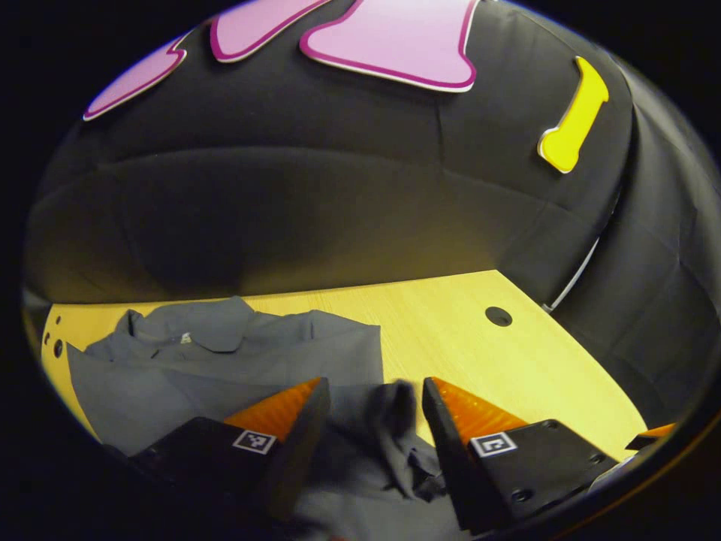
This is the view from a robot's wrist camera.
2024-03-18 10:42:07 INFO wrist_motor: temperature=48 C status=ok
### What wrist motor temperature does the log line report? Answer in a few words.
48 C

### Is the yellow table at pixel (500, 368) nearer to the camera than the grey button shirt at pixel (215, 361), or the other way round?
The grey button shirt

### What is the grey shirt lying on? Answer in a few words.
on the wooden table

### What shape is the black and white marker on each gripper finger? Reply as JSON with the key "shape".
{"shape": "square"}

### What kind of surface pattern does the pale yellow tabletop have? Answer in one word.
woodgrain

